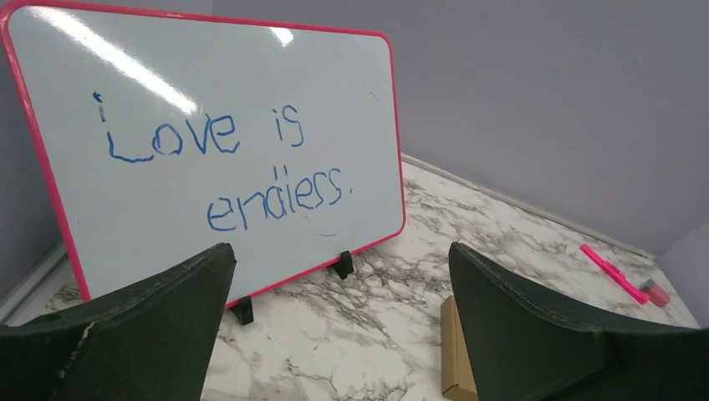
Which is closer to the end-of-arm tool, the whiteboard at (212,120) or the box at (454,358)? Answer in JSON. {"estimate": "whiteboard"}
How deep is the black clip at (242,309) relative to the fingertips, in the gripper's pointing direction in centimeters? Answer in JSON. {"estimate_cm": 9}
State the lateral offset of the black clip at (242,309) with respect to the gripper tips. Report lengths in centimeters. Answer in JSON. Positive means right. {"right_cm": -12}
